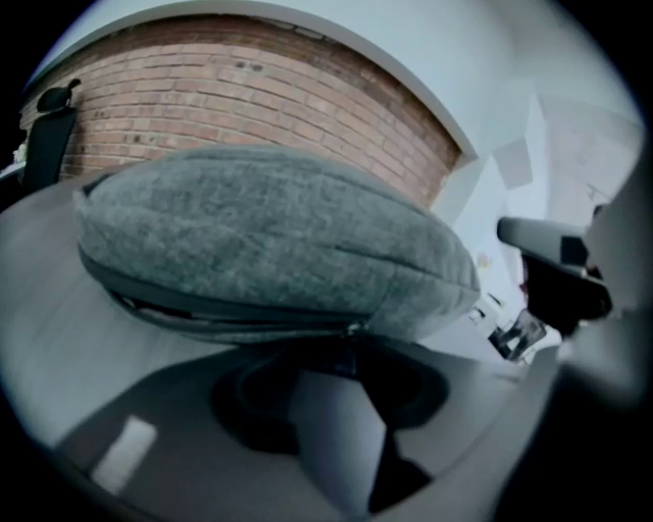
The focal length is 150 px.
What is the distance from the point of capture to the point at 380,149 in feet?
1.80

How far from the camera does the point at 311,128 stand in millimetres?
463

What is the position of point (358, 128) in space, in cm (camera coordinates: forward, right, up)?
(49.1, 12.6, 53.1)

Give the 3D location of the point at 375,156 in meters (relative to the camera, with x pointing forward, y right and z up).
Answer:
(0.566, 0.210, 0.454)

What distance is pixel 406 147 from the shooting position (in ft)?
1.83

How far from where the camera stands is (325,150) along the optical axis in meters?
0.52

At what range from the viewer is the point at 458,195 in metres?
0.62

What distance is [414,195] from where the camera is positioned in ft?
2.32

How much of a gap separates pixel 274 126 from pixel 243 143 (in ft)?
0.42

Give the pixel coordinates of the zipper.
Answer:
(224, 321)

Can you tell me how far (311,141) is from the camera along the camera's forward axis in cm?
49.0

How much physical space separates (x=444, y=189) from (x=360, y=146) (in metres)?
0.55

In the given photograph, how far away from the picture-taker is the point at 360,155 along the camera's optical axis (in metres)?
0.56

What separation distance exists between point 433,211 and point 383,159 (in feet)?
1.41

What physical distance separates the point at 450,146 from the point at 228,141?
1053 millimetres

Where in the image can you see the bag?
(266, 235)
